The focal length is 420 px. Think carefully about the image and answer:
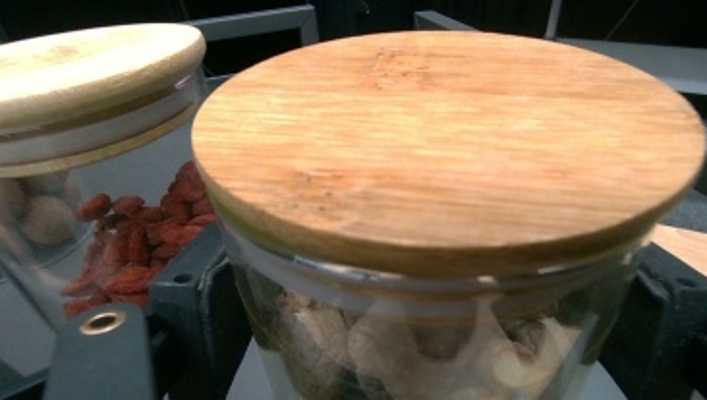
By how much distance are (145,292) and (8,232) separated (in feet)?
0.106

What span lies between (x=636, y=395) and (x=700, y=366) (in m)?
0.011

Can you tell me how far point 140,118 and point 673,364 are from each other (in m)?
0.110

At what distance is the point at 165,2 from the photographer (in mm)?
1255

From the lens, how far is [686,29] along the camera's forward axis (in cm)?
140.0

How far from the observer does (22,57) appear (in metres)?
0.106

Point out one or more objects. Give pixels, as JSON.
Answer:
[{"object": "lid", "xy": [449, 138]}]

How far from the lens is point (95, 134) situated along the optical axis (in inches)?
3.43

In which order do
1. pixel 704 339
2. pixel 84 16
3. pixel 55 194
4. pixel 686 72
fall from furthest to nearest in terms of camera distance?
pixel 686 72 > pixel 84 16 > pixel 55 194 > pixel 704 339

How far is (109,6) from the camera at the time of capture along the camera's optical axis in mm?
1191

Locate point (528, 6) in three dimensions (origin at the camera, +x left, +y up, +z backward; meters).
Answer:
(-0.666, 0.734, -1.558)

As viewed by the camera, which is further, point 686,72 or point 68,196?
point 686,72

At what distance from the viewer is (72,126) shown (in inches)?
3.31

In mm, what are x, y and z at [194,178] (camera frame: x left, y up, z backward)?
(41, 6, -112)

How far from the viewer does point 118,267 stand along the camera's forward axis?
107 millimetres

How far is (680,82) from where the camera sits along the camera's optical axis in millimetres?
1398

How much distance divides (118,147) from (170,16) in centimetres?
139.9

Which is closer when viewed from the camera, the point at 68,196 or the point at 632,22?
the point at 68,196
